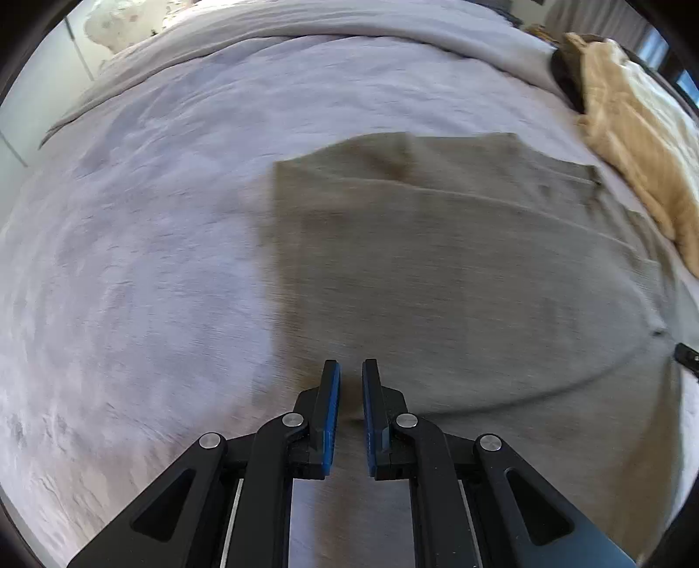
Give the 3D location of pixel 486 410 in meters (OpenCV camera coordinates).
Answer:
(0.072, 0.060, 0.119)

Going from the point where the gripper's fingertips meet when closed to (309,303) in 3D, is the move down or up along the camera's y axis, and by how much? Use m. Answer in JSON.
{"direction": "up", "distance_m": 0.030}

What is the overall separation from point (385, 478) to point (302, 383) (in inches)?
2.76

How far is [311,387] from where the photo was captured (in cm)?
12.3

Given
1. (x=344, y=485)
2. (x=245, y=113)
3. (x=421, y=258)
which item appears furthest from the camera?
(x=245, y=113)

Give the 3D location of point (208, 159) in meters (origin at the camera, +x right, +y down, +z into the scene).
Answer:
(-0.109, -0.105, 0.172)

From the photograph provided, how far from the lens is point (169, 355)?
4.88 inches

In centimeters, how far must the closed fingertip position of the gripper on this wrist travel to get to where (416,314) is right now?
4.3

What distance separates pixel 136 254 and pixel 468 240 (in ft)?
0.709

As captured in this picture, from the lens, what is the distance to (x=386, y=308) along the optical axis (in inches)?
5.28

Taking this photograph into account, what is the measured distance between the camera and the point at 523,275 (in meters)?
0.139

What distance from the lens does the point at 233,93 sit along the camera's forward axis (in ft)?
0.666

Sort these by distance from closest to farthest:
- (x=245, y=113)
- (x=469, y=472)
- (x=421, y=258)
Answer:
(x=469, y=472), (x=421, y=258), (x=245, y=113)

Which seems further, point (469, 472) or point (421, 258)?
point (421, 258)

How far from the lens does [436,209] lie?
5.94 inches

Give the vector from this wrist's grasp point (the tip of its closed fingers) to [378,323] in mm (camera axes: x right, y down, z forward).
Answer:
(15, -21, 1)

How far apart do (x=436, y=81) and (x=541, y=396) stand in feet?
1.048

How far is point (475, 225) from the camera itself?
0.148 meters

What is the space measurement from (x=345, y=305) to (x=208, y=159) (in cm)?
15.9

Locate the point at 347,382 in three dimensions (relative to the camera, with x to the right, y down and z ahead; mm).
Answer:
(0, 41, 122)

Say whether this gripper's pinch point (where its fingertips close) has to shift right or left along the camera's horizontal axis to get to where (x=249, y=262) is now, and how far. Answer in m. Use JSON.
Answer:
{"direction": "left", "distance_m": 0.057}

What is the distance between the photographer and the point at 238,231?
6.11 inches

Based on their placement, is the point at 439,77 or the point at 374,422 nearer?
the point at 374,422

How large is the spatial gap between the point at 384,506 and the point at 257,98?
324mm

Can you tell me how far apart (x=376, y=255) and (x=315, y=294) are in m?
0.038

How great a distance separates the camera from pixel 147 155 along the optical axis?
171 mm

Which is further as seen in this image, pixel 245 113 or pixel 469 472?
pixel 245 113
